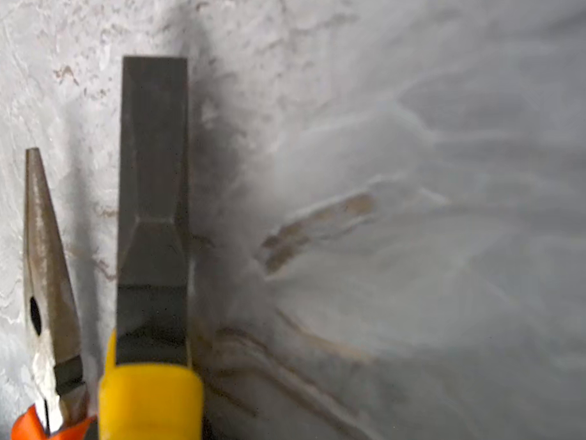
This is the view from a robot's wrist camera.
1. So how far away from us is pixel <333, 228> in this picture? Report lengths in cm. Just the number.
7.1
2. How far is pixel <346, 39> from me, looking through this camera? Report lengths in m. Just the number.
0.066
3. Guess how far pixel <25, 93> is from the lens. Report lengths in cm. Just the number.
12.4
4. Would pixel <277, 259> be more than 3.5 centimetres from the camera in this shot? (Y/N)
Y.
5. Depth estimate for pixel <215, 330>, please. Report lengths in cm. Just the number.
8.7
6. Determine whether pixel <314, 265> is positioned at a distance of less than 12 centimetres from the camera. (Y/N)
Y.
